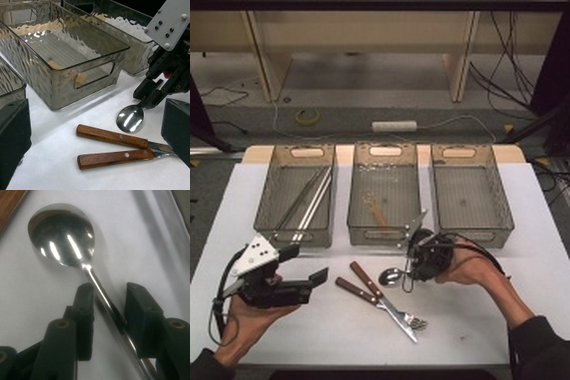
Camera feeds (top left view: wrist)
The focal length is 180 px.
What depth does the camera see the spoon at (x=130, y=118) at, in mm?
276 millimetres
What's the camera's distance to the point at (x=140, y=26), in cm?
48.0 centimetres
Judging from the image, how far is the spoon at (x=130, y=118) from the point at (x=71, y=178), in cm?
12.7 centimetres
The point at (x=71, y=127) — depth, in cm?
25.0 centimetres
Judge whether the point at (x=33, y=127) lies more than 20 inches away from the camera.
no
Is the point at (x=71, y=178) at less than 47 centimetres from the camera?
yes
